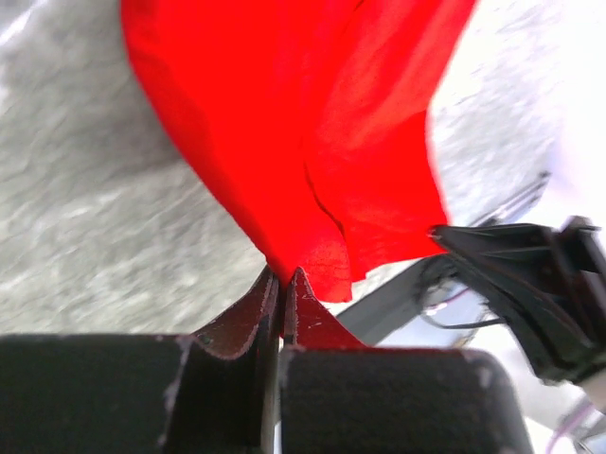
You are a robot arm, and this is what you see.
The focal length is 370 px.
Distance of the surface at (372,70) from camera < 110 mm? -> no
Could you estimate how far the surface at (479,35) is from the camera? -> The surface at (479,35) sits about 310 mm away.
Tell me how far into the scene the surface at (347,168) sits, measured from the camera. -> The depth is 273 mm.
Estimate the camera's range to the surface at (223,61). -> The camera is 172 mm from the surface at (223,61).
